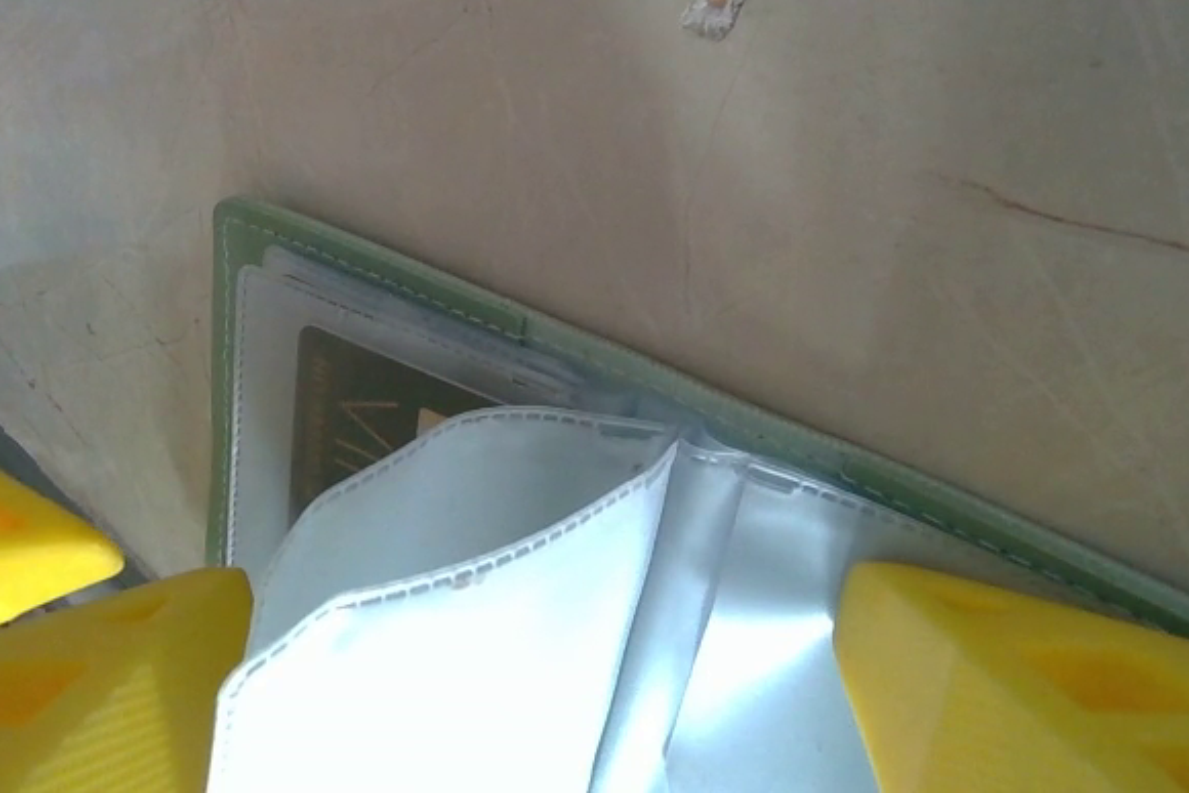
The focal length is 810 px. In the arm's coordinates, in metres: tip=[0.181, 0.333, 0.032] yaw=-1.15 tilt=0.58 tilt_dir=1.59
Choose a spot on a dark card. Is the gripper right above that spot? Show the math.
Dark card: pixel (365, 404)
Where the gripper would land: (557, 598)
Error right in the picture ≈ -0.039 m
Error up in the picture ≈ 0.013 m
Picture right, in the arm's axes = (cos(yaw), sin(yaw)) = (cos(-1.15), sin(-1.15)) = (0.408, -0.913)
Picture up, in the arm's axes = (-sin(yaw), cos(yaw)) = (0.913, 0.408)
Move = error right × picture right + error up × picture up = -0.039 × (0.408, -0.913) + 0.013 × (0.913, 0.408) = (-0.004, 0.041) m
Target = tip + move = (0.181, 0.333) + (-0.004, 0.041) = (0.177, 0.374) m
Length of the move = √((-0.004)² + 0.041²) = 0.041 m
Lined up (within 0.02 m)? 0.041 ≥ 0.02, so no
